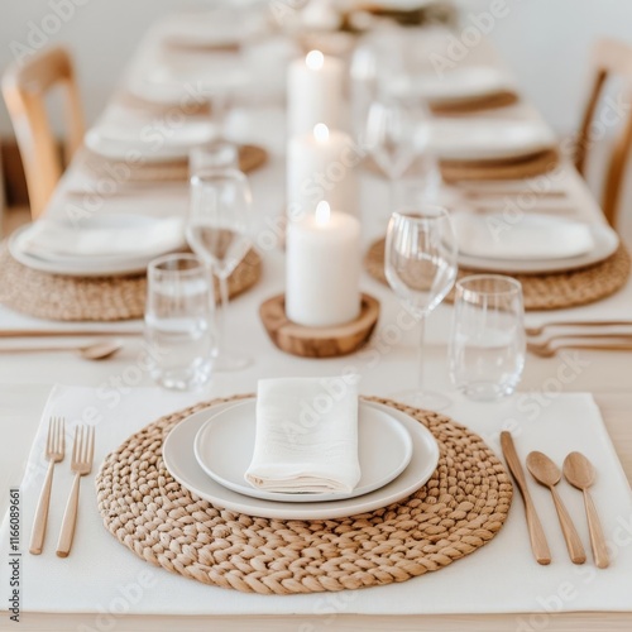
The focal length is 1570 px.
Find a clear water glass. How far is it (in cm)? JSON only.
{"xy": [221, 240], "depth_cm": 178.0}
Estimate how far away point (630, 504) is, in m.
1.447
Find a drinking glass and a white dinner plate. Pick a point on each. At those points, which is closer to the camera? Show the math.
Drinking glass: pixel (422, 276), depth ≈ 164.0 cm
White dinner plate: pixel (296, 511), depth ≈ 138.7 cm
Depths: 138.7 < 164.0
Closer: white dinner plate
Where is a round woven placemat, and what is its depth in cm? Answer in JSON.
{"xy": [305, 544], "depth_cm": 137.2}
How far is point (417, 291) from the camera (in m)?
1.650
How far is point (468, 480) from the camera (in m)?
1.469
